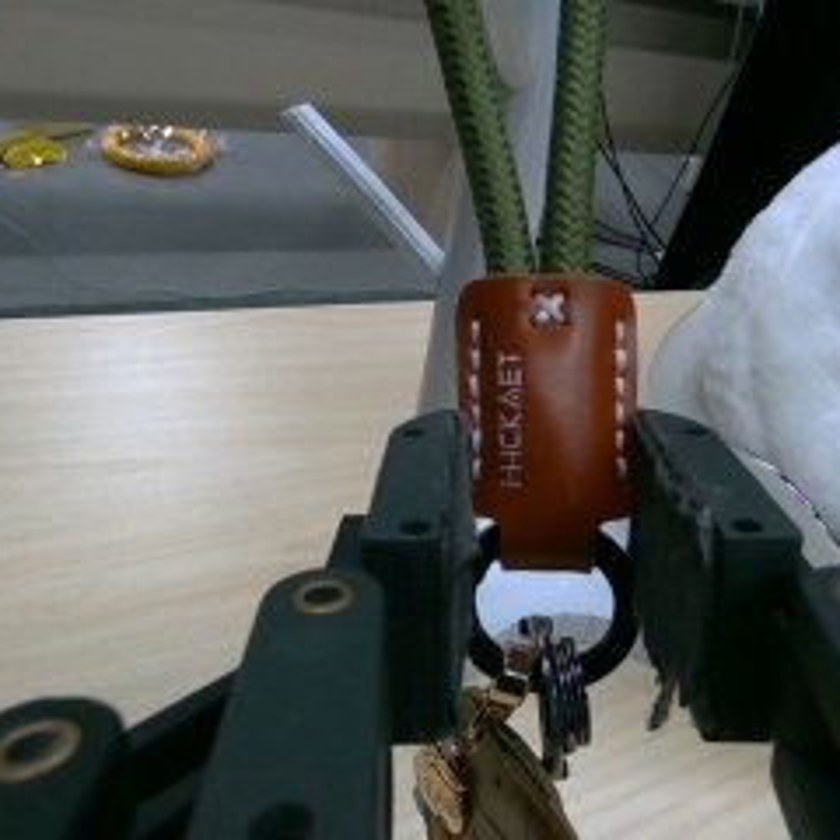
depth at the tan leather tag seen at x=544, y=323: 8.4 centimeters
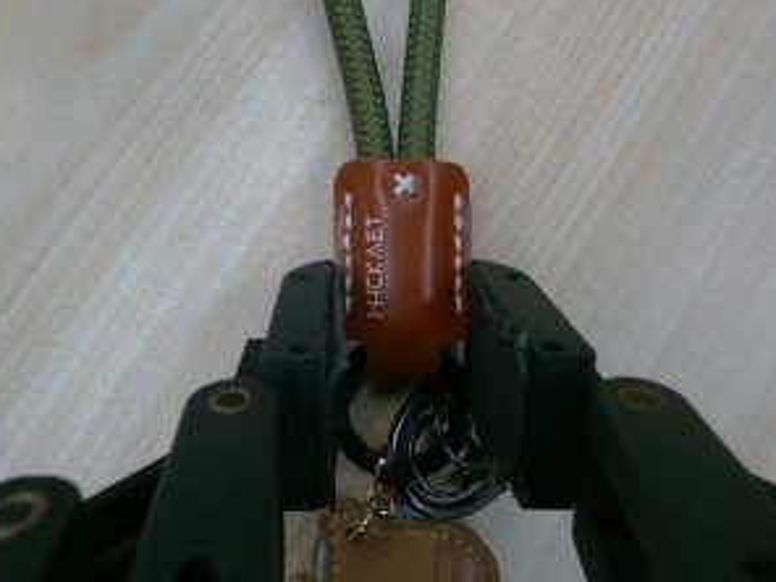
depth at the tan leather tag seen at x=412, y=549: 8.8 centimeters
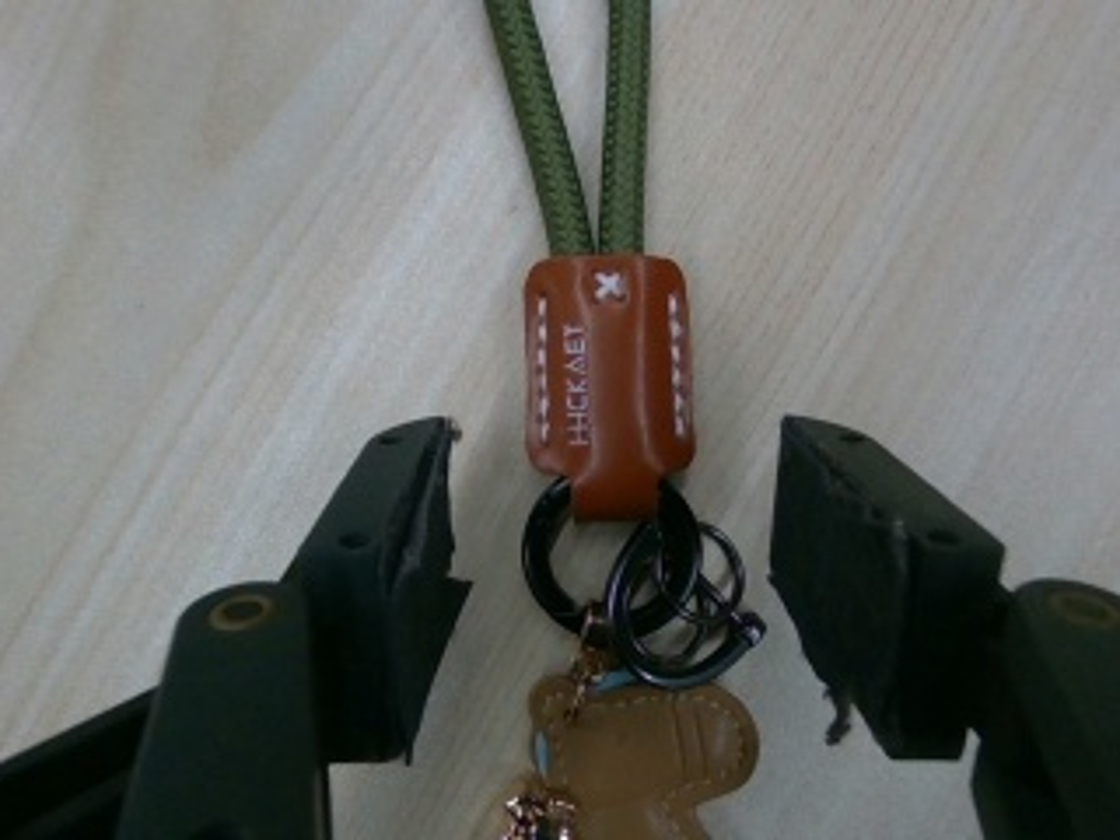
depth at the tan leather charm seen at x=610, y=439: 10.9 centimeters
